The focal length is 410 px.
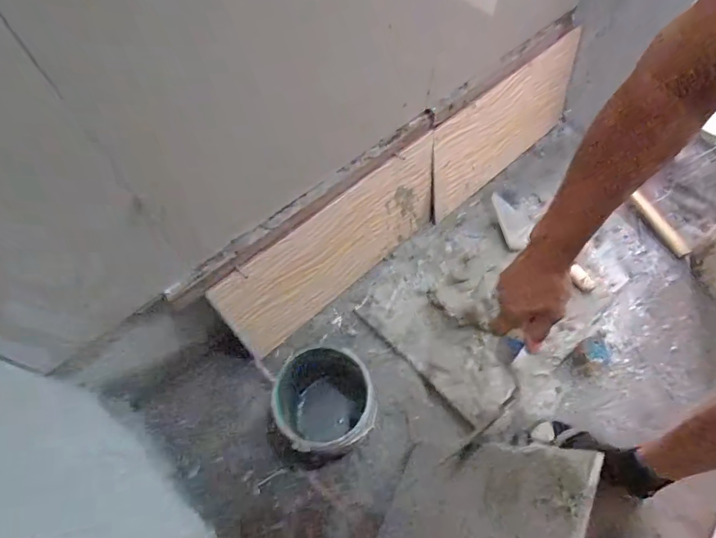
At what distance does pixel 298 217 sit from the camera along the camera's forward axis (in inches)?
31.29

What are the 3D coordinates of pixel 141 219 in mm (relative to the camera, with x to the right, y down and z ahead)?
(-290, -66, 548)

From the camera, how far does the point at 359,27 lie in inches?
12.21

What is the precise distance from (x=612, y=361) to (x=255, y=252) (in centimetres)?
86.5

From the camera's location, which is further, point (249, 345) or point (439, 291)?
point (439, 291)

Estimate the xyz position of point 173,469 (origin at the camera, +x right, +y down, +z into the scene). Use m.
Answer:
(-0.388, 0.421, 0.860)

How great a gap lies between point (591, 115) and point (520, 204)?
404 mm

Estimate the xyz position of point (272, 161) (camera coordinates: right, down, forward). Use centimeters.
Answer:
(-13.0, -16.4, 62.0)

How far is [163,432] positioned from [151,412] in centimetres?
5.2

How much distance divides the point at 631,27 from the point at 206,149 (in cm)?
104.3

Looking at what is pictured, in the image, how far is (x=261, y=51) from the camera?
1.041ft

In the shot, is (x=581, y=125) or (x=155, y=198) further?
(x=581, y=125)

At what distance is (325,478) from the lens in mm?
853

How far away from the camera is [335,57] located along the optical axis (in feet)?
1.105

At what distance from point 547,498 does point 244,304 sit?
25.32 inches

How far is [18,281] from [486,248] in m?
0.958

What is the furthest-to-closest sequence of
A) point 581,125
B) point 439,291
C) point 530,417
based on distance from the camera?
1. point 581,125
2. point 439,291
3. point 530,417

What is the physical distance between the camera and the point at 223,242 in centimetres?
70.4

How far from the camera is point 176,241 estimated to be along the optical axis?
625 mm

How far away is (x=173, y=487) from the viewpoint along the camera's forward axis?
84.0 centimetres

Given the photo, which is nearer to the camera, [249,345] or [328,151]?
[328,151]

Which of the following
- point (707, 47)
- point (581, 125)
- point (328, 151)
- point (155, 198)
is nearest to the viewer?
point (707, 47)

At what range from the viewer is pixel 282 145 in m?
0.608
